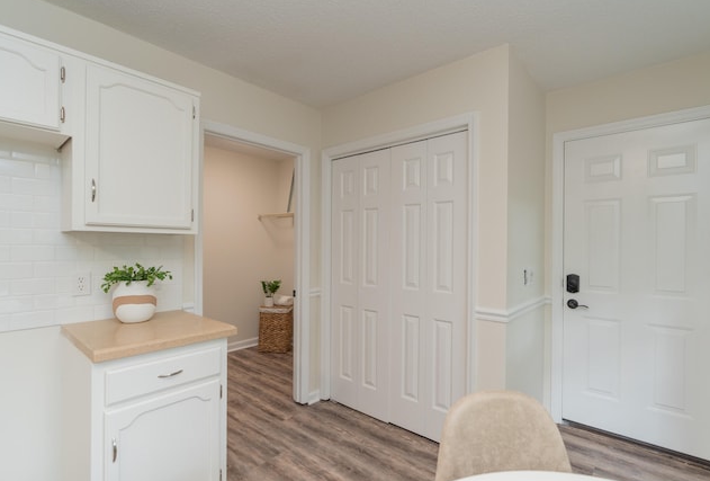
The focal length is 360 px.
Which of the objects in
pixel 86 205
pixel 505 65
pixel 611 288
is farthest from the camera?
pixel 611 288

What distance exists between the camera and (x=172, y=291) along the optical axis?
2.16 meters

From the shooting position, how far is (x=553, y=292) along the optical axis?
2707mm

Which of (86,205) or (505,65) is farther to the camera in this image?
(505,65)

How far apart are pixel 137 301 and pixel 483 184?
6.55ft

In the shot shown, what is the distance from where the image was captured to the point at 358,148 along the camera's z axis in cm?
281

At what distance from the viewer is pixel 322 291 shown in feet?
10.0

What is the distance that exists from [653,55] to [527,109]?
0.75 metres

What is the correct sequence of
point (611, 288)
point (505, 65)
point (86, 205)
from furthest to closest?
point (611, 288), point (505, 65), point (86, 205)

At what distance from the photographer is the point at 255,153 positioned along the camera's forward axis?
4.61 metres

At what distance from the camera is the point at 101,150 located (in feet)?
5.40

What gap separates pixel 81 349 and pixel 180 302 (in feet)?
2.43

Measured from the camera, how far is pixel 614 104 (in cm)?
247

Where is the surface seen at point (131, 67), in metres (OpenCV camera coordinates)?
(-1.26, -0.98, 2.02)

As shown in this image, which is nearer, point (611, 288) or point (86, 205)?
point (86, 205)

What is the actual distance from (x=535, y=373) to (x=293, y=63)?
269 cm

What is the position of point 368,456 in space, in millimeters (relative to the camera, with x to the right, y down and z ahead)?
(84, 1342, 2223)

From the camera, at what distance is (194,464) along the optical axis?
5.35 ft

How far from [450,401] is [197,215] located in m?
1.94

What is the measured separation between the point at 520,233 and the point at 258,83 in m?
2.10

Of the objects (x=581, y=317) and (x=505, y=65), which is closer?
(x=505, y=65)

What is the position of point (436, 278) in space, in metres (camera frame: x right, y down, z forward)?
(0.55, 0.26, 2.41)

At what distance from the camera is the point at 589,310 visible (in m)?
2.59
